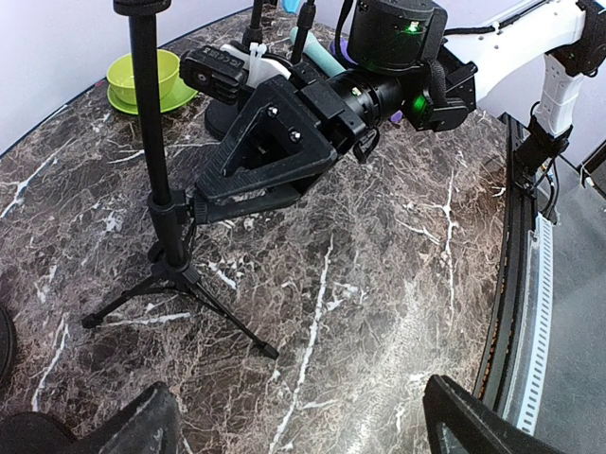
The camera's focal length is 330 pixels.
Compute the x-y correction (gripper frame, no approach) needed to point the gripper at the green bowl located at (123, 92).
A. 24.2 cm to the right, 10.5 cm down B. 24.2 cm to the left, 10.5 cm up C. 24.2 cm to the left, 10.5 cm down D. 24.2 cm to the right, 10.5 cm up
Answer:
B.
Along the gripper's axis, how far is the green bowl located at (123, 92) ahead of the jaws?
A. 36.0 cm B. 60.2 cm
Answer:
A.
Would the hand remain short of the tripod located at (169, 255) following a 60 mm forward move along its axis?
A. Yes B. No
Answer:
A.
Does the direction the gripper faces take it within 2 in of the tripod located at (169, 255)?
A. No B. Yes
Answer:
A.
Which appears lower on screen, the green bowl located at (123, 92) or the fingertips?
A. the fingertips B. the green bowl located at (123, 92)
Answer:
A.
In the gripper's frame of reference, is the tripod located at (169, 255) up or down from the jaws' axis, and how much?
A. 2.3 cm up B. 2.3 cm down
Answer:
B.
